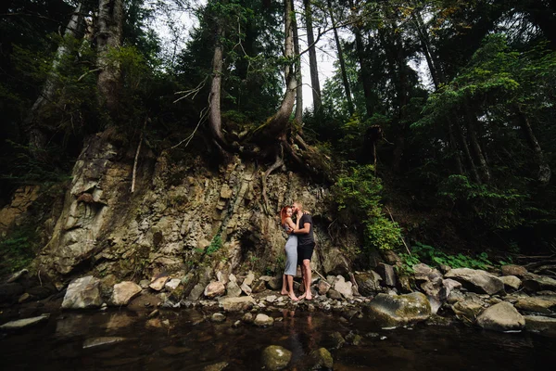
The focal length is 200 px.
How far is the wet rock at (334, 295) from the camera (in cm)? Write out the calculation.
Endpoints: (327, 291), (342, 298)
Actual size ≈ 40.2 cm
Size in pixels = sqrt((342 - 327)^2 + (298 - 291)^2) = 17 px
Distance from the camera = focal length * actual size / size in pixels = 200 * 40.2 / 17 = 472.9 cm
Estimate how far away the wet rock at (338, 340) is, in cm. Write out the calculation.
Endpoints: (335, 331), (340, 347)
Actual size ≈ 25.3 cm
Size in pixels = sqrt((340 - 335)^2 + (347 - 331)^2) = 17 px
Distance from the camera = focal length * actual size / size in pixels = 200 * 25.3 / 17 = 297.6 cm
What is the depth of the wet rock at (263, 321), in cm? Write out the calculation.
Endpoints: (254, 318), (273, 323)
Actual size ≈ 34.9 cm
Size in pixels = sqrt((273 - 254)^2 + (323 - 318)^2) = 20 px
Distance from the camera = focal length * actual size / size in pixels = 200 * 34.9 / 20 = 349.0 cm
